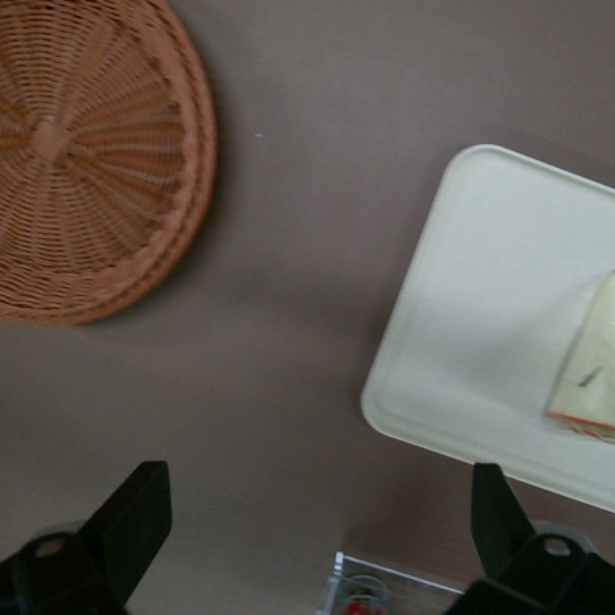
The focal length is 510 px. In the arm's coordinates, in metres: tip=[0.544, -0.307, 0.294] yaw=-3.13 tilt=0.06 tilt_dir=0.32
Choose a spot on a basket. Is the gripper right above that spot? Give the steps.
Basket: pixel (76, 122)
Spot straight below the gripper: (365, 303)
Gap right in the picture ≈ -0.234 m
Gap up in the picture ≈ 0.153 m
Picture right, in the arm's axes = (cos(yaw), sin(yaw)) = (cos(-3.13), sin(-3.13)) = (-1.000, -0.012)
Picture up, in the arm's axes = (-sin(yaw), cos(yaw)) = (0.012, -1.000)
Move = gap right * picture right + gap up * picture up = -0.234 * (-1.000, -0.012) + 0.153 * (0.012, -1.000) = (0.236, -0.150) m
New position = tip + move = (0.544, -0.307) + (0.236, -0.150) = (0.780, -0.457) m
Length of the move = sqrt(0.236^2 + (-0.150)^2) = 0.280 m
Lined up (within 0.02 m)? 0.280 >= 0.02, so no
